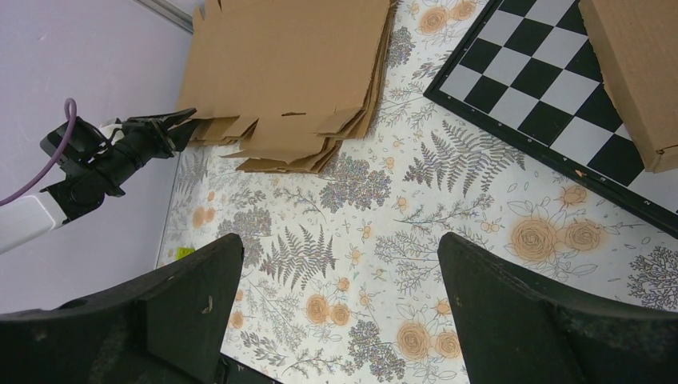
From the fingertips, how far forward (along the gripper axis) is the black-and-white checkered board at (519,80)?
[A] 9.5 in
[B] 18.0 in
[A]
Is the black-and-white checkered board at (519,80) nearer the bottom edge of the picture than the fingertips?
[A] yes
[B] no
[B]
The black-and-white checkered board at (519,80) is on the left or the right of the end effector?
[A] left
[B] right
[B]
